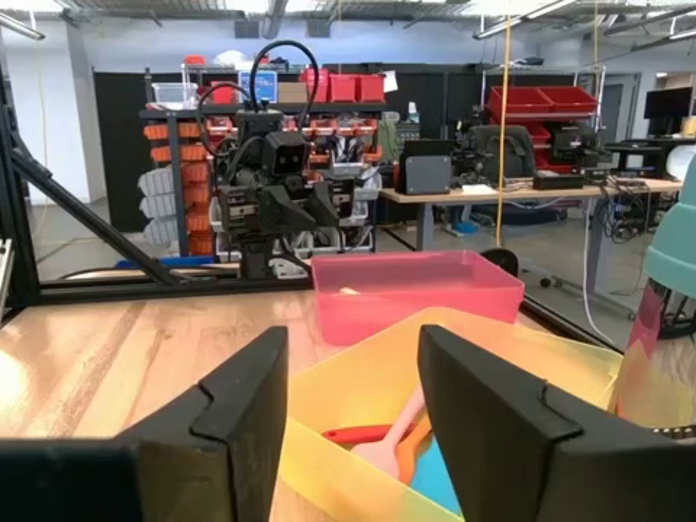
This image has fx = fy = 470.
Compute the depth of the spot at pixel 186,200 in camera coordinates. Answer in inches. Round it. approx. 104 inches
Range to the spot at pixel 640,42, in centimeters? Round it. approx. 527 centimeters
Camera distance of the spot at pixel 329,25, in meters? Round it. approx. 4.89 meters
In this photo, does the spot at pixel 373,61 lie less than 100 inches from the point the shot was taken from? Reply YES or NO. NO
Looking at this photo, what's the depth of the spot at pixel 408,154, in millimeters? approx. 2305 millimeters
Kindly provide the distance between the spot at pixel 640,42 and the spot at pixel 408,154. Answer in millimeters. approx. 4461 millimeters
